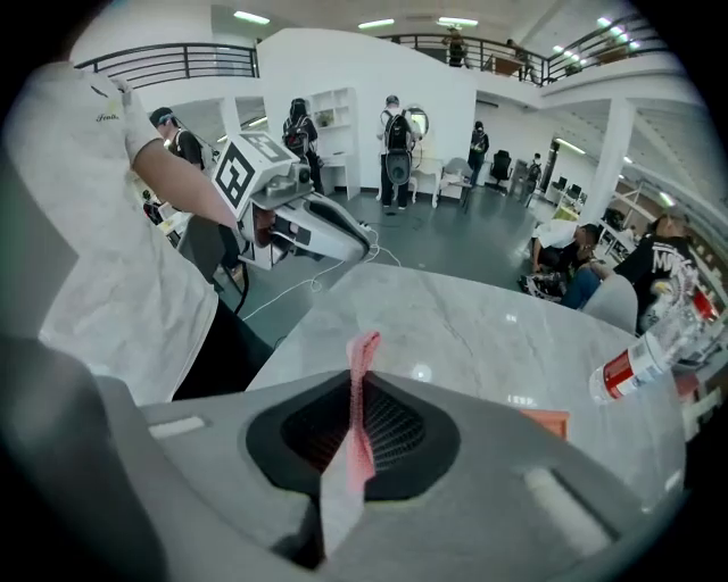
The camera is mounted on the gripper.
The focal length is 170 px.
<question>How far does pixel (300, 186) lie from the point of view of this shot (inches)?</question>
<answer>7.3 in, roughly.</answer>
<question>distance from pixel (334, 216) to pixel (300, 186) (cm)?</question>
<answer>Roughly 5.6 cm.</answer>
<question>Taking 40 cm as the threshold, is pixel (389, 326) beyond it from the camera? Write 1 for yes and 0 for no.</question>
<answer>0</answer>
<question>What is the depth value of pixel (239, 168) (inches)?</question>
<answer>Its depth is about 5.0 in.</answer>
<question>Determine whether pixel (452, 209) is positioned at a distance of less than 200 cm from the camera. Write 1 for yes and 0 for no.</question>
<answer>0</answer>
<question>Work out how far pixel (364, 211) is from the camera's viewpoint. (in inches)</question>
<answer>Estimated at 94.5 in.</answer>
